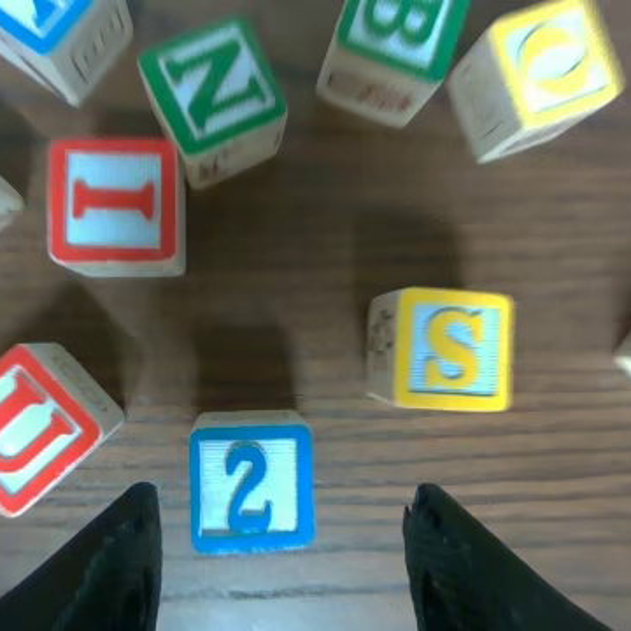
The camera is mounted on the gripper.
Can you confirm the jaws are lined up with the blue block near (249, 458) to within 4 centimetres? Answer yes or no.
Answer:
yes
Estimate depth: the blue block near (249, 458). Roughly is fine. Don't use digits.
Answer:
fourteen centimetres
